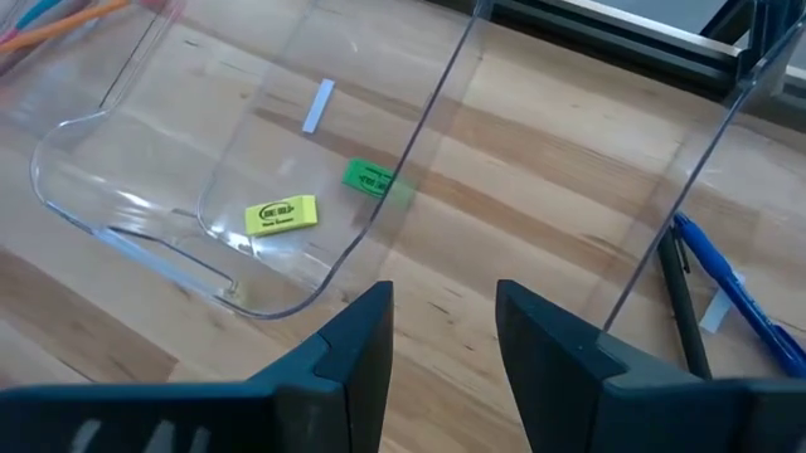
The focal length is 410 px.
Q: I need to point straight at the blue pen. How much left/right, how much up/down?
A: Right: 0.185 metres, down: 0.068 metres.
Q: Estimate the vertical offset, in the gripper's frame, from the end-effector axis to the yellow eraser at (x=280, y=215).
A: Down: 0.037 metres.
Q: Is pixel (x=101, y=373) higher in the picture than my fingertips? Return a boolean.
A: False.
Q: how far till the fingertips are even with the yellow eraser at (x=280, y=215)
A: Approximately 0.172 metres.
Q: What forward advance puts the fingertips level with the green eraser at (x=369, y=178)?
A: Approximately 0.178 metres.
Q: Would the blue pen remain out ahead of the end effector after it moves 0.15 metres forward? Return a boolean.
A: False
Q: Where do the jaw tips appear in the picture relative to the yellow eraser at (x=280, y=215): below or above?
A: Below.
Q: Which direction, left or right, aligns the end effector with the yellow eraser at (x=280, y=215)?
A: Left.
